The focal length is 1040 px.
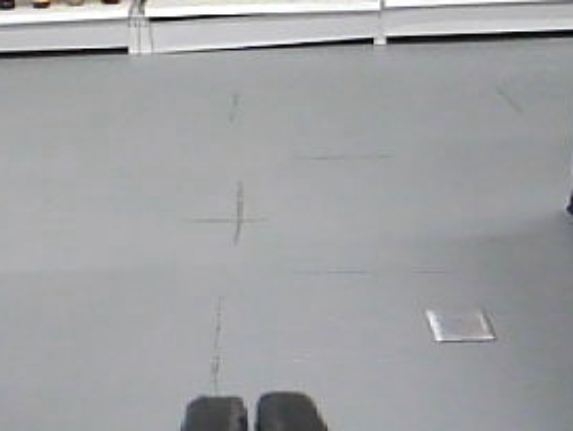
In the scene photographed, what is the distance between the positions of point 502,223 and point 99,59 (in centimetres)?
198.3

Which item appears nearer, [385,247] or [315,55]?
[385,247]

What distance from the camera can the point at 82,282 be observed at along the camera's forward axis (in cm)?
225.3

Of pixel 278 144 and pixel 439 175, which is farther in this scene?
pixel 278 144

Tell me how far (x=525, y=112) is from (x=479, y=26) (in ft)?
2.841

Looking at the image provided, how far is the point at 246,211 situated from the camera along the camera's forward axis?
2585 mm

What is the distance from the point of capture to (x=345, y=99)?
3.382 metres

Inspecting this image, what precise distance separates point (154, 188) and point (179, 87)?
2.931 ft

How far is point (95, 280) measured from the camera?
2262 millimetres

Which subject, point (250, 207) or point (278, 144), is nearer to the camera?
point (250, 207)

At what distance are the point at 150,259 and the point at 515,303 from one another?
2.653 ft

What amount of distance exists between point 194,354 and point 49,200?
891 mm

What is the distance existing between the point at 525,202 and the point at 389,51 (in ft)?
4.688

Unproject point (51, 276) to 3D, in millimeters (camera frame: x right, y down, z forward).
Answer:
(-523, 136, 2287)

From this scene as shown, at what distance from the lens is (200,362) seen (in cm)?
195.2

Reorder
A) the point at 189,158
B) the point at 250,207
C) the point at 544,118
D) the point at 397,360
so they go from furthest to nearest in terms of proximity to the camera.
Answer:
the point at 544,118 > the point at 189,158 > the point at 250,207 > the point at 397,360

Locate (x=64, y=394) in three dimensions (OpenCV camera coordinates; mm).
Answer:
(-403, 323, 1863)

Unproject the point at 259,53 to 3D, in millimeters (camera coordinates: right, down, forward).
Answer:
(-106, -614, 3941)

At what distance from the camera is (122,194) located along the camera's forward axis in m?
2.703

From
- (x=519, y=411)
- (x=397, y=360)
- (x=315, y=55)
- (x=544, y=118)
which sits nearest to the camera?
(x=519, y=411)

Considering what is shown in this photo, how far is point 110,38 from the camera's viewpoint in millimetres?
3956

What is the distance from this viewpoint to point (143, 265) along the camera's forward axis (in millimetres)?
2321

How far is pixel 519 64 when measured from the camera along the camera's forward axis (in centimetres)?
369.5
